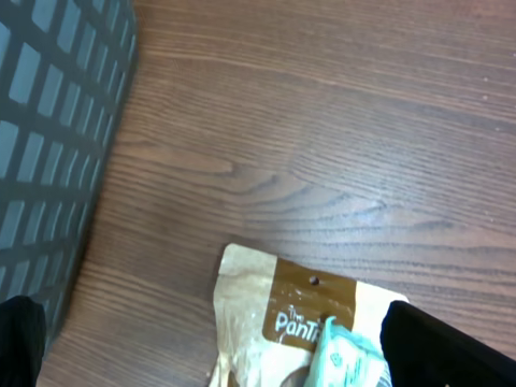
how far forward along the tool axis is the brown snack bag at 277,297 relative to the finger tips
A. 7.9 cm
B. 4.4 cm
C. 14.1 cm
C
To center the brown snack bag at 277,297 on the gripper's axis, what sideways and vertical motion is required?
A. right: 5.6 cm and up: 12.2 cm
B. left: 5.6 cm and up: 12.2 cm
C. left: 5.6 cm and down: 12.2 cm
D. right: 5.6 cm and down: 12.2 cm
D
